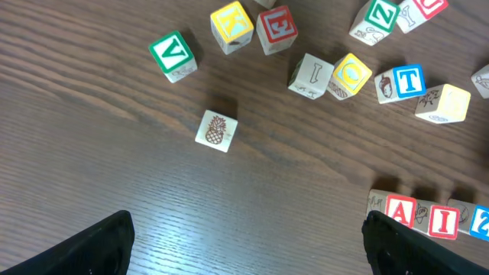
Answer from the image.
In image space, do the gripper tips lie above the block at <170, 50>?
No.
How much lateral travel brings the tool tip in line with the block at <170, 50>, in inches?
The side-to-side move that centers the gripper on the block at <170, 50> is 2.6 inches to the left.
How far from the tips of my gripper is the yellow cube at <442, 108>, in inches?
The distance from the fingertips to the yellow cube at <442, 108> is 9.7 inches.
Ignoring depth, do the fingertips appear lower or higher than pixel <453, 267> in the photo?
In the photo, the fingertips appear higher than pixel <453, 267>.
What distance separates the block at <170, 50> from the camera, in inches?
Looking through the camera, the block at <170, 50> is about 8.5 inches away.
